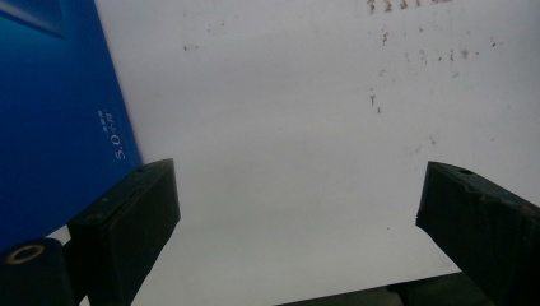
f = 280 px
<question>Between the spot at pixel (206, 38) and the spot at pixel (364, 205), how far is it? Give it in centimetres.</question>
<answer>about 18.0 cm</answer>
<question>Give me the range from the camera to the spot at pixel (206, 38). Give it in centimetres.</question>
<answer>about 20.0 cm</answer>
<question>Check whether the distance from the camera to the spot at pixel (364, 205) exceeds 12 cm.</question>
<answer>yes</answer>
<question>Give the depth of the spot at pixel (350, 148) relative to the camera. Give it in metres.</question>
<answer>about 0.219 m</answer>
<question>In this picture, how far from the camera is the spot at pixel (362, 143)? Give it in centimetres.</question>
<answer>about 21.8 cm</answer>
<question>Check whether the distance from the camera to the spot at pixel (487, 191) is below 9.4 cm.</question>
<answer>yes</answer>
